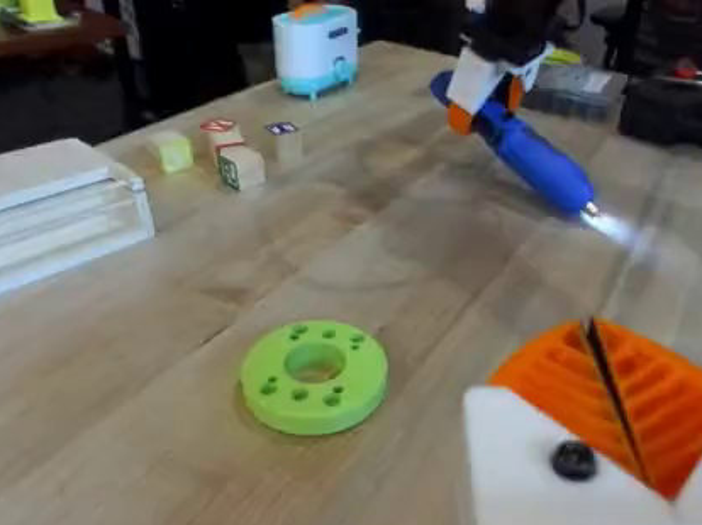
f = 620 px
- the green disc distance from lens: 39.8 cm
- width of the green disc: 8.5 cm
